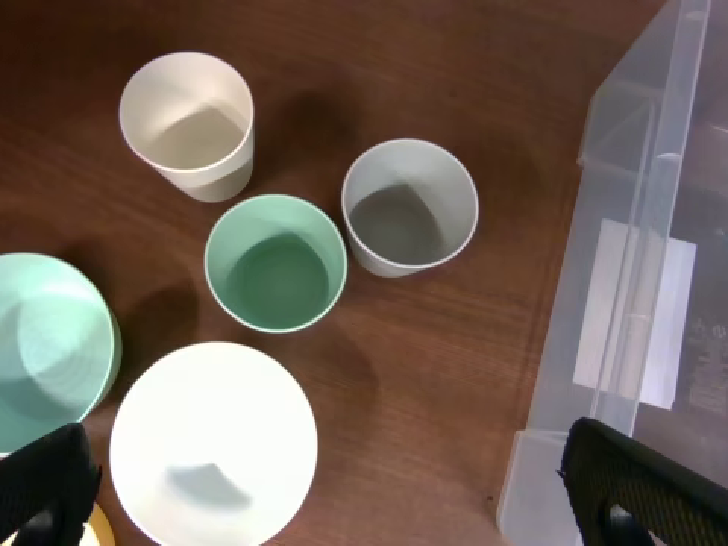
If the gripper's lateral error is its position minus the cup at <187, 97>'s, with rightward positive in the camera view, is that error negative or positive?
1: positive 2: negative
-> 1: positive
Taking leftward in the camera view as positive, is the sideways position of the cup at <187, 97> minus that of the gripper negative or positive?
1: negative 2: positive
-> 2: positive
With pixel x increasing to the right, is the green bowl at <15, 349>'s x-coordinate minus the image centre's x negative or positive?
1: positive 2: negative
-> 2: negative
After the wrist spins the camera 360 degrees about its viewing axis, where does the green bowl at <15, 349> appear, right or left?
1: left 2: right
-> 1: left
